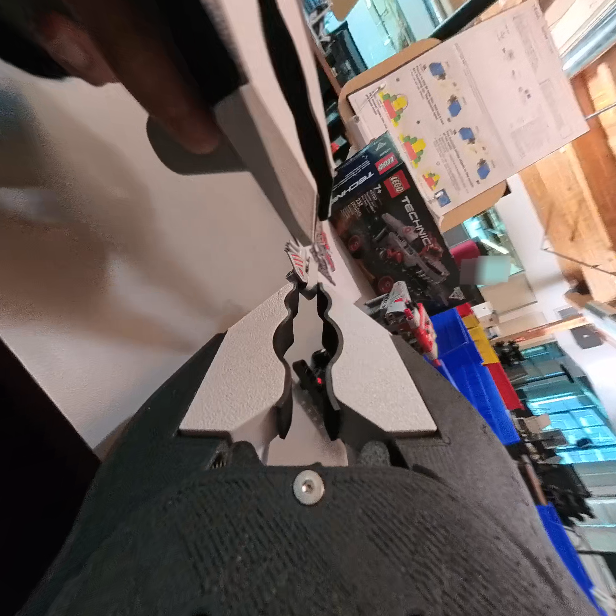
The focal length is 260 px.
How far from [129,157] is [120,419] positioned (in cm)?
15.2

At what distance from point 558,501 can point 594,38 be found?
411.4 centimetres

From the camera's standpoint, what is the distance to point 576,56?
99.79 inches

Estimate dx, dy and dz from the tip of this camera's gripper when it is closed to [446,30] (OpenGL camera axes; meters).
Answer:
(0.378, 0.745, -0.554)

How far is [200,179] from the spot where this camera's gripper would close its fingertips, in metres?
0.135

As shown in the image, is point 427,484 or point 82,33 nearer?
point 427,484

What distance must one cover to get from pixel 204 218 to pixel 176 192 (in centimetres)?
2.3

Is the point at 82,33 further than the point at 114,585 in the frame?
Yes

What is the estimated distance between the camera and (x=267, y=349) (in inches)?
3.43

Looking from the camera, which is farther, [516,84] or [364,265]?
[516,84]

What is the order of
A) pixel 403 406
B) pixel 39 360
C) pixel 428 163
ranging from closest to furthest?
pixel 403 406 → pixel 39 360 → pixel 428 163

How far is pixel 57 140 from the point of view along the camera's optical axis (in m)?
0.128

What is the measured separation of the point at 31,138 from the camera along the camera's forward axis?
118mm

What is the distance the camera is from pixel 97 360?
10.4 cm

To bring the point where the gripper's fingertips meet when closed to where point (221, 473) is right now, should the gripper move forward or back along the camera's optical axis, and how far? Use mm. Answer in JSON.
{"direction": "back", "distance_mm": 101}

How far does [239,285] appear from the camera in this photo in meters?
0.192

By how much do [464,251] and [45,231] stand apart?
0.703 meters

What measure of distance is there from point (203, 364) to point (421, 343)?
18.0cm

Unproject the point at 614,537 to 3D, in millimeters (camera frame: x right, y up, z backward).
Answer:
(5025, -3762, -4241)

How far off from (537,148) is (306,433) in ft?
2.321

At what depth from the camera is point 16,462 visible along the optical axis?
0.079m

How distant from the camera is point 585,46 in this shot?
2387 millimetres

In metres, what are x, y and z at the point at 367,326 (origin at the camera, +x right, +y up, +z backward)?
(0.023, -0.007, -0.099)

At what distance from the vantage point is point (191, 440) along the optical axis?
61mm

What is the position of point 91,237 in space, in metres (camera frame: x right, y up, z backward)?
(-0.102, 0.033, -0.122)

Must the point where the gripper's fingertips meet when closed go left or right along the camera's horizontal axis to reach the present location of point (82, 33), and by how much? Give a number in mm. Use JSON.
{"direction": "left", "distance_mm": 80}

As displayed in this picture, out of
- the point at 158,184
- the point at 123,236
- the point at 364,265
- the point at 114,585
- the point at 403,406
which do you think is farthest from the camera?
the point at 364,265
